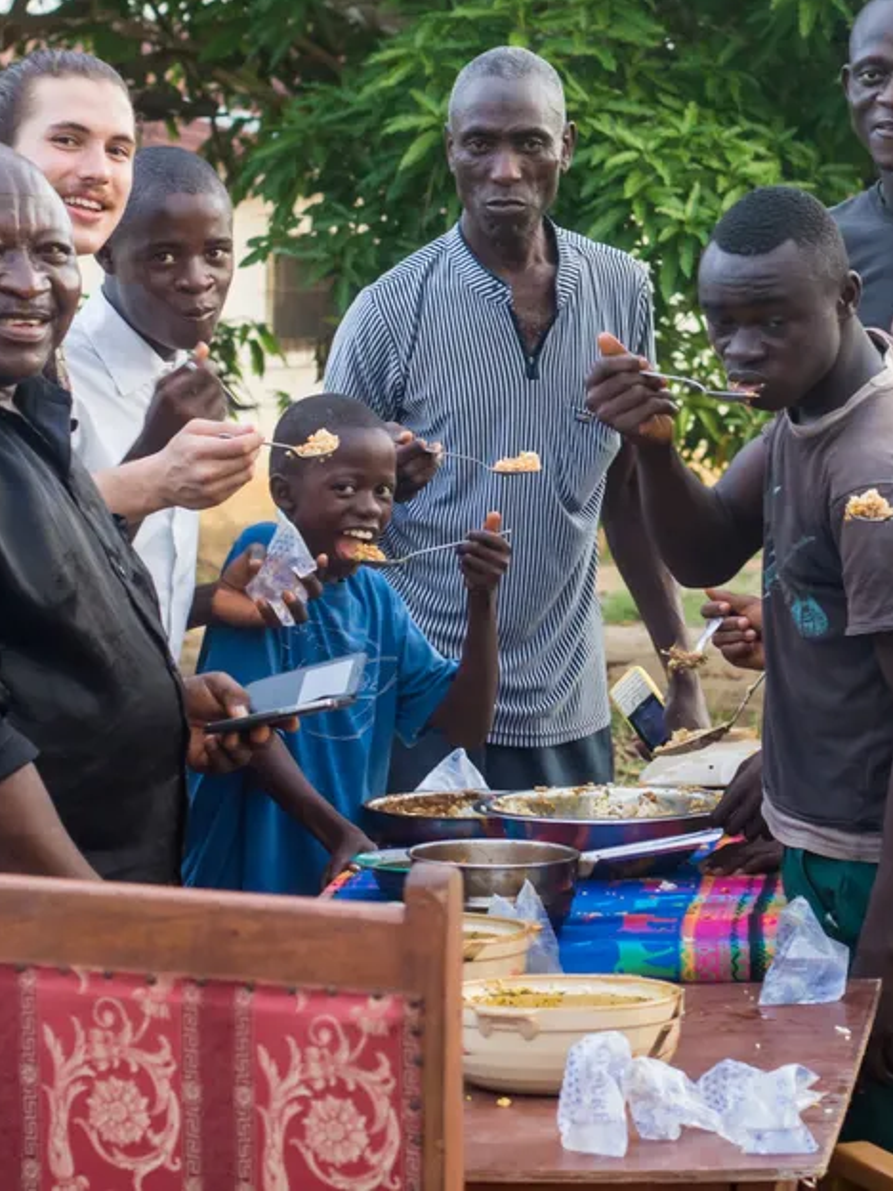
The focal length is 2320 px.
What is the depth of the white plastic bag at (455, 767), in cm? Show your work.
Opposite edges: (413, 788), (486, 785)
Real span ≈ 11.2 cm
Span in pixels = √((486 - 413)² + (788 - 785)²) = 73 px
Depth = focal length · real span / span in pixels = 2320 · 11.2 / 73 = 355.9 cm
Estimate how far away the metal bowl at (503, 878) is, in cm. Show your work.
Opposite edges: (408, 852), (574, 890)
Real span ≈ 22.2 cm
Span in pixels = √((574 - 408)² + (890 - 852)²) = 170 px
Depth = focal length · real span / span in pixels = 2320 · 22.2 / 170 = 303.0 cm
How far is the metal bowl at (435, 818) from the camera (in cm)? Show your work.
Opposite edges: (362, 824), (484, 811)
Real span ≈ 17.7 cm
Span in pixels = √((484 - 362)² + (824 - 811)²) = 123 px
Depth = focal length · real span / span in pixels = 2320 · 17.7 / 123 = 333.9 cm
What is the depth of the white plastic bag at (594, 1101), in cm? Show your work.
Opposite edges: (596, 1033), (591, 1154)
Real span ≈ 12.4 cm
Span in pixels = √((596 - 591)² + (1154 - 1033)²) = 121 px
Depth = focal length · real span / span in pixels = 2320 · 12.4 / 121 = 237.8 cm
